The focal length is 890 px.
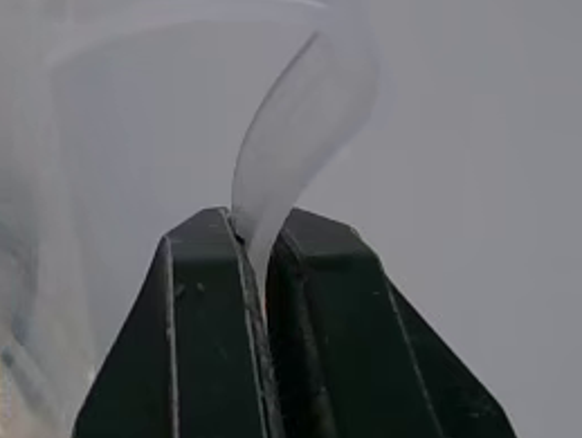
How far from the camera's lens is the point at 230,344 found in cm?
7.0

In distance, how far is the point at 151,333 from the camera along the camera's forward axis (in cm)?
7.3

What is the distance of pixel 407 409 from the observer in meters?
0.07

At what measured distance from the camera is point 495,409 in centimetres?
7.3

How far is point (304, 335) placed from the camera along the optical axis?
7.4cm

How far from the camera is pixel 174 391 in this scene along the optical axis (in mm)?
67

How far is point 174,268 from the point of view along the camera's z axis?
78 mm

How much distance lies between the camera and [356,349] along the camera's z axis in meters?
0.07
